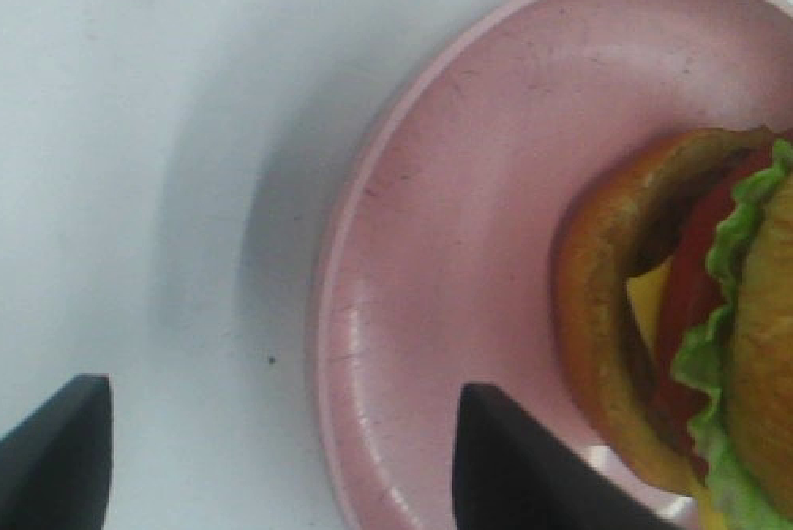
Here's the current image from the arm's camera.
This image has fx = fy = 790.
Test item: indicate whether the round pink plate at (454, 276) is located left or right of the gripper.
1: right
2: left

1

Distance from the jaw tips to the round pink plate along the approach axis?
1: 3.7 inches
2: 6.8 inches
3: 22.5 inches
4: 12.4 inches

1

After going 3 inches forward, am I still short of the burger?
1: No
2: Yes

1

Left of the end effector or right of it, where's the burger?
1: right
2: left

1

